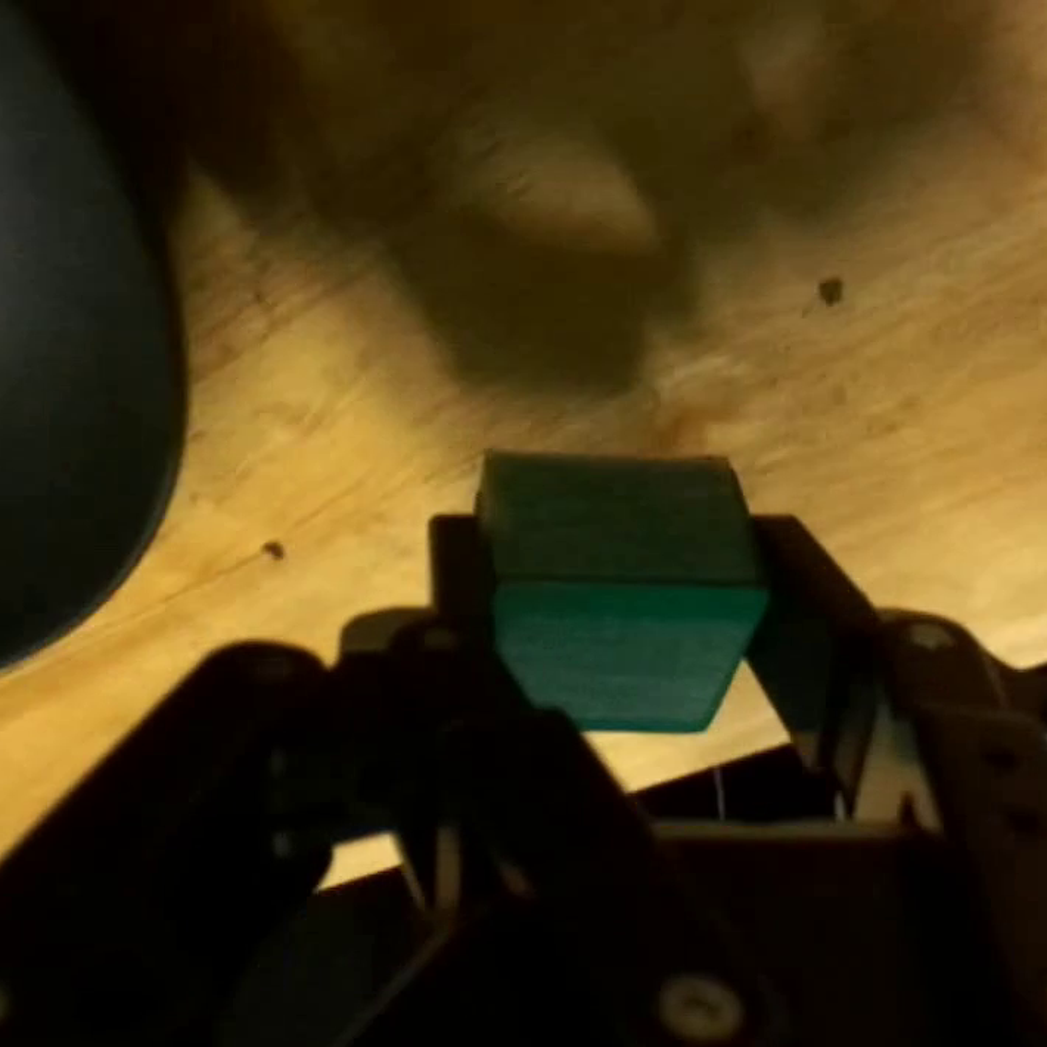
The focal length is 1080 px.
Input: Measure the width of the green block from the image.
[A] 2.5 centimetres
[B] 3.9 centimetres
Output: B
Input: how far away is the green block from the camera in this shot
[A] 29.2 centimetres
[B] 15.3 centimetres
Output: B
